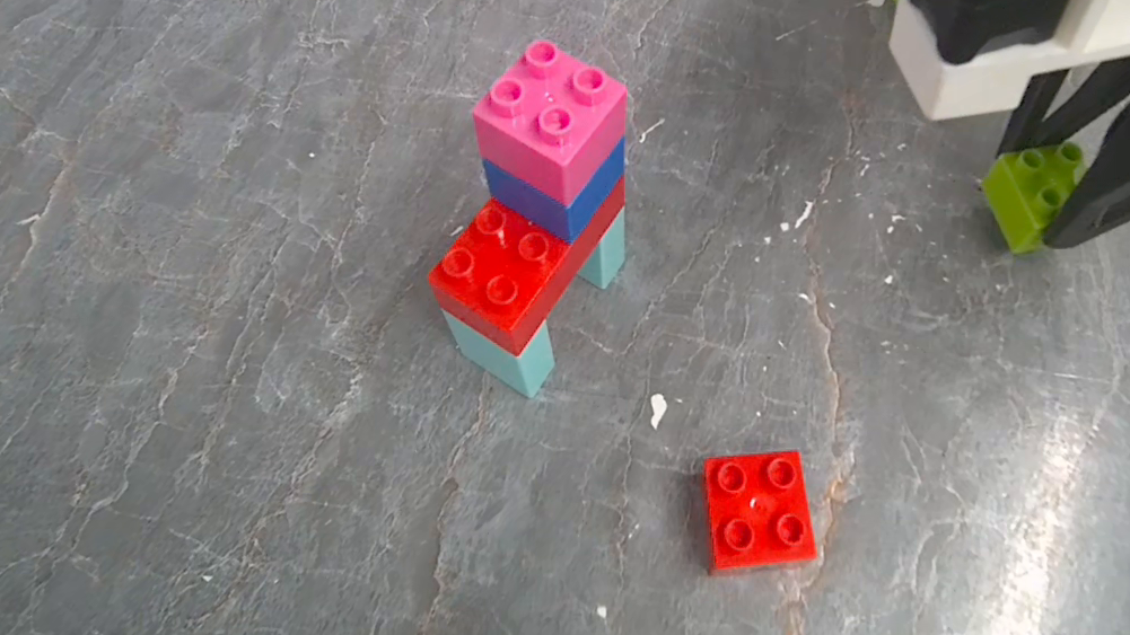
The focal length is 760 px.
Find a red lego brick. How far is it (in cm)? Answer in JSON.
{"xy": [758, 486], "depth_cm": 24.1}
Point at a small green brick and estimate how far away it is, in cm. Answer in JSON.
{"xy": [1028, 186], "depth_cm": 28.7}
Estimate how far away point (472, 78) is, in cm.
33.7
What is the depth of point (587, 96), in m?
0.209
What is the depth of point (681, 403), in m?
0.273
